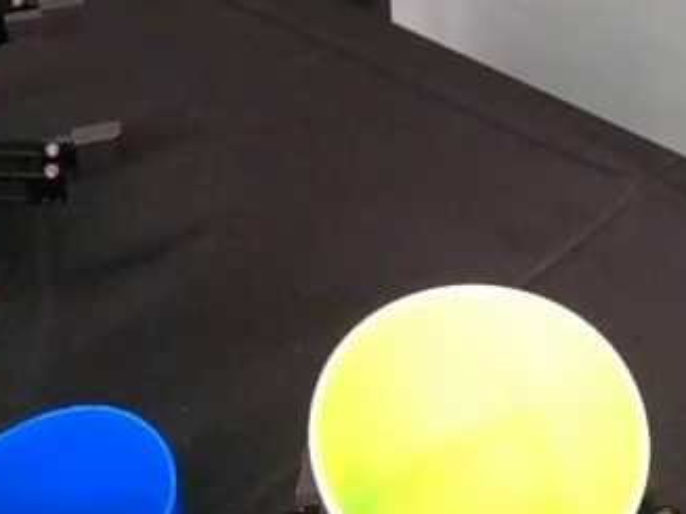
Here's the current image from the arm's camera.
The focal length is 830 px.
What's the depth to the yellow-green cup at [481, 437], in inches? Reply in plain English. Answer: The distance from the camera to the yellow-green cup at [481, 437] is 7.0in.
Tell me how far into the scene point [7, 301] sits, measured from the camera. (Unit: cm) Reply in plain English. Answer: Seen from the camera, point [7, 301] lies at a depth of 41.6cm.
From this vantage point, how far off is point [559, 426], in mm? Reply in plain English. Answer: From the viewpoint of this photo, point [559, 426] is 168mm away.
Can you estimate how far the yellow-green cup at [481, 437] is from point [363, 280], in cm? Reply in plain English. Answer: Taking depth into account, point [363, 280] and the yellow-green cup at [481, 437] are 22.9cm apart.
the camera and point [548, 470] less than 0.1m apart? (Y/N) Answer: N
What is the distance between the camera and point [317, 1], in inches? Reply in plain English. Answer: From where the picture was taken, point [317, 1] is about 25.4in away.
